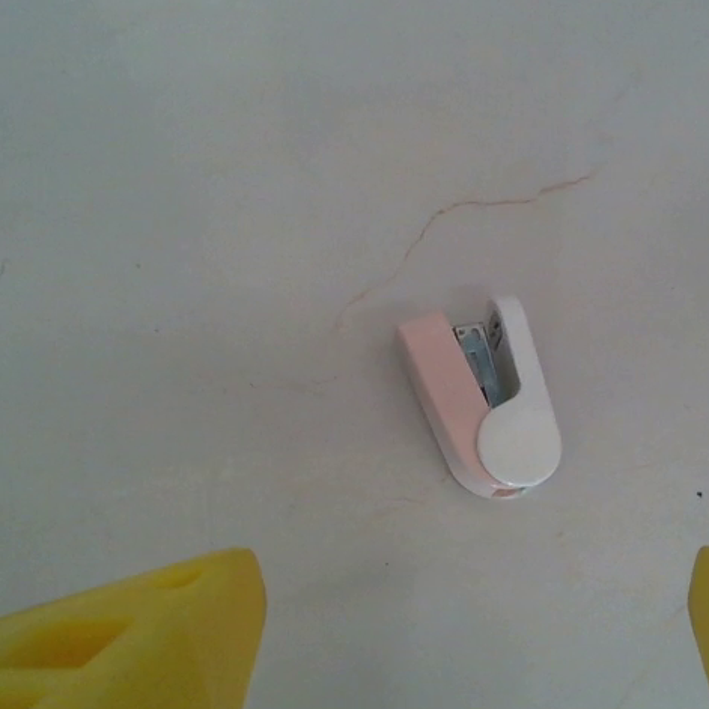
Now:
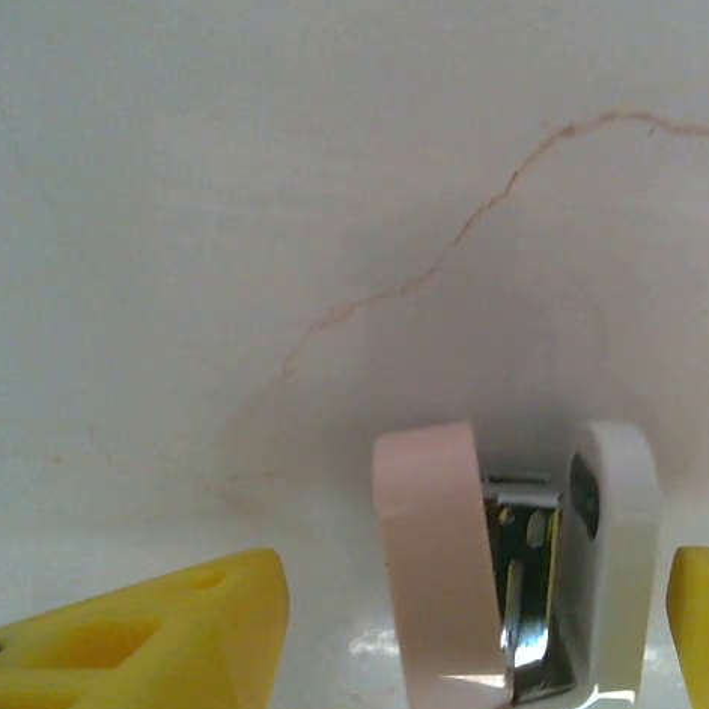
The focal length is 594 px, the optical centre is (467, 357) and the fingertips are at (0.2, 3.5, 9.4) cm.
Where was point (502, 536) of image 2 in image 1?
[463, 343]
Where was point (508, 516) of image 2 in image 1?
[463, 336]
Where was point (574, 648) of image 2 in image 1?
[512, 386]
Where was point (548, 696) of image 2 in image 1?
[506, 401]
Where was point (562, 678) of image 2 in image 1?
[511, 397]
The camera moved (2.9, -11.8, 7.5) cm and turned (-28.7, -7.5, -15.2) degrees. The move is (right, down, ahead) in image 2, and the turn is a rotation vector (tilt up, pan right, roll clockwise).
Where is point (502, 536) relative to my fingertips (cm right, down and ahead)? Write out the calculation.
Match in image 1: (463, 343)
Lens distortion: small
Corrected for the turn = (463, 343) rotated by (28.7, 7.5, 15.2) degrees = (596, 26)
Parallax in y = 26 - 536 = -510 px
Pixels from centre = 26 - 357 = -331 px
Depth = (focal length × move down - pixels from centre × move ahead) / parallax = (594 × (-11.8) - (-331) × 7.5) / (-510) = (-7009.2 - (-2482.5)) / (-510) = -4526.7 / (-510) = 8.9 cm
Right of the camera = (x - centre x) × depth / focal length = (502 - 467) × 8.9 / 594 = 0.5 cm
Down from the camera = (y - centre y) × depth / focal length = (536 - 357) × 8.9 / 594 = 2.7 cm
Offset = (right, down, depth) - fingertips = (0.5, 2.7, 8.9) - (0.2, 3.5, 9.4) = (0.3, -0.8, -0.5) cm
Between the fingers? yes
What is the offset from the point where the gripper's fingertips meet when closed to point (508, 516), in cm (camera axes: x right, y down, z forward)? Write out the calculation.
Match in image 1: (463, 336)
Lens distortion: small
Corrected for the turn = (463, 336) rotated by (28.7, 7.5, 15.2) degrees = (599, 17)
Parallax in y = 17 - 516 = -499 px
Pixels from centre = 17 - 357 = -340 px
Depth = (focal length × move down - pixels from centre × move ahead) / parallax = (594 × (-11.8) - (-340) × 7.5) / (-499) = (-7009.2 - (-2550)) / (-499) = -4459.2 / (-499) = 8.9 cm
Right of the camera = (x - centre x) × depth / focal length = (508 - 467) × 8.9 / 594 = 0.6 cm
Down from the camera = (y - centre y) × depth / focal length = (516 - 357) × 8.9 / 594 = 2.4 cm
Offset = (right, down, depth) - fingertips = (0.6, 2.4, 8.9) - (0.2, 3.5, 9.4) = (0.4, -1.1, -0.5) cm
Between the fingers? maybe
